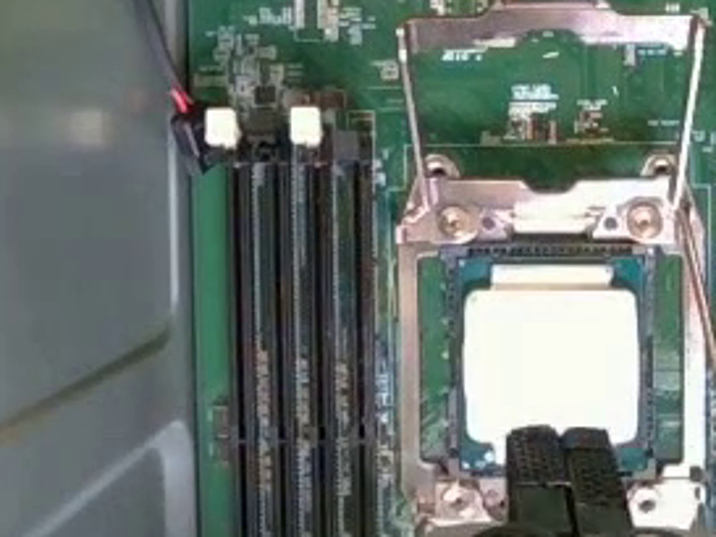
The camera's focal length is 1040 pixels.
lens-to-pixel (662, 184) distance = 24.4 cm
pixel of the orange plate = Orange plate not visible
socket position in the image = (428, 310)
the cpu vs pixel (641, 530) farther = The cpu
